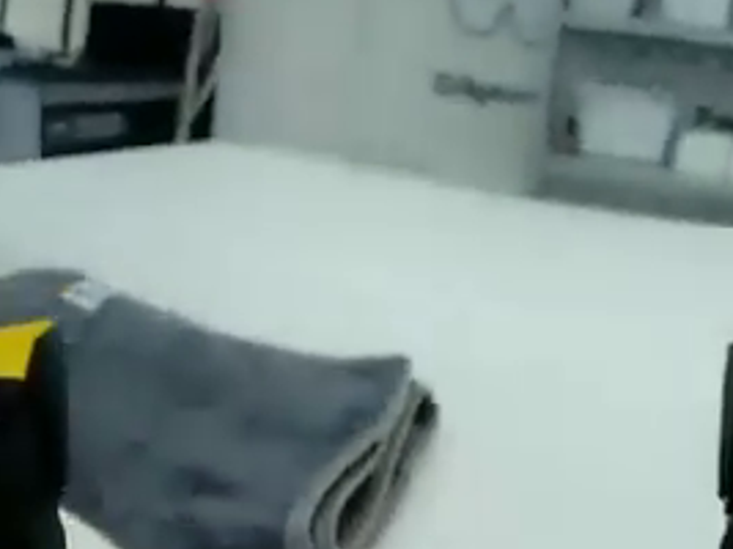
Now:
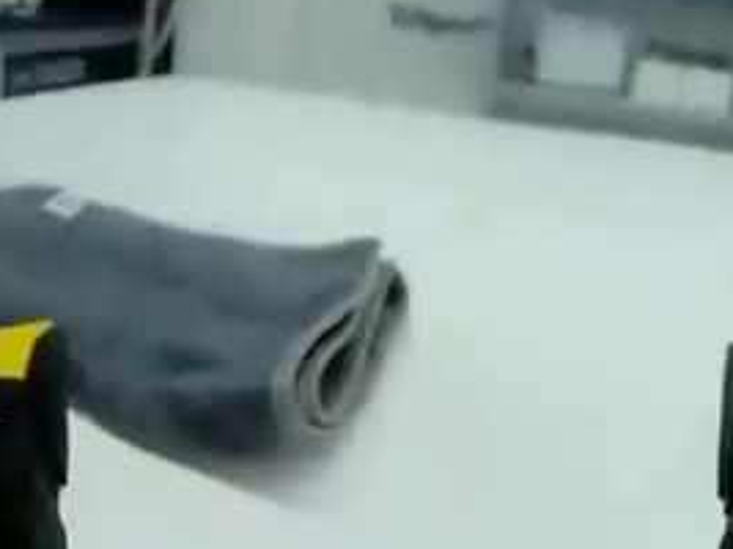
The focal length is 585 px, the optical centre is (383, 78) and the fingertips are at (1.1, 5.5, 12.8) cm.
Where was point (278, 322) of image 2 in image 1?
[301, 443]
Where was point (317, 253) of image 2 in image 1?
[345, 367]
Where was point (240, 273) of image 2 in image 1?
[265, 385]
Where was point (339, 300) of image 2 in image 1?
[364, 429]
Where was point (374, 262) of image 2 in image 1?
[404, 382]
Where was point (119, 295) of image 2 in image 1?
[138, 403]
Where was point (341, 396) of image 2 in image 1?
[359, 532]
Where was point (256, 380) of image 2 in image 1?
[273, 517]
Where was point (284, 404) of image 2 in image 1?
[298, 546]
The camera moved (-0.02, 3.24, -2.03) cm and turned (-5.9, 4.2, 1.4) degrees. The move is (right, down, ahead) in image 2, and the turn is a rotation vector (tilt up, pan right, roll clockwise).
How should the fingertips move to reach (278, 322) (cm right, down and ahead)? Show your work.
Match in image 1: (301, 443)
Lens distortion: too large to triangulate
Depth ~ 29.1 cm
Right of the camera ~ -5.6 cm
Down from the camera ~ 13.1 cm
From the fingertips = (right, down, depth) - fingertips = (-5.6, 13.1, 29.1) - (1.1, 5.5, 12.8) = (-6.7, 7.6, 16.3) cm
Between the fingers? no
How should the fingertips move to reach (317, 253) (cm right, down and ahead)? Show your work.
Match in image 1: (345, 367)
Lens distortion: too large to triangulate
Depth ~ 37.0 cm
Right of the camera ~ -4.4 cm
Down from the camera ~ 11.5 cm
From the fingertips = (right, down, depth) - fingertips = (-4.4, 11.5, 37.0) - (1.1, 5.5, 12.8) = (-5.5, 6.0, 24.2) cm
Between the fingers? no
